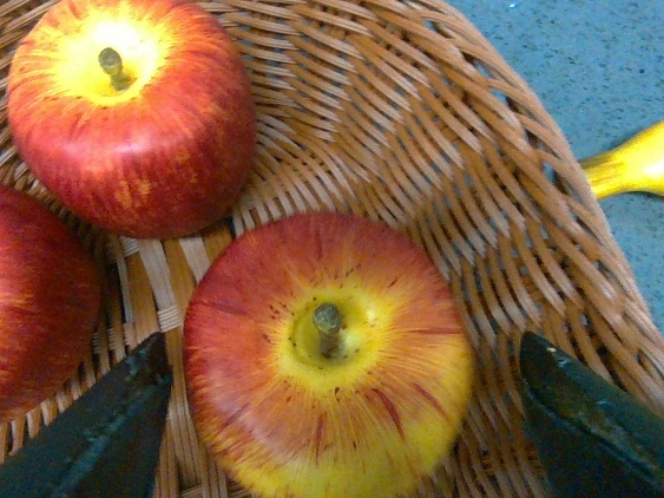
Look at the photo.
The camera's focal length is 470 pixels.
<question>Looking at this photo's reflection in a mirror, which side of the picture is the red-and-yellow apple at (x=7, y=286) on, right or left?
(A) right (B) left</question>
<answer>A</answer>
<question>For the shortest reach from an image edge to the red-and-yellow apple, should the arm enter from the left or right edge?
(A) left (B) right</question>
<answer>A</answer>
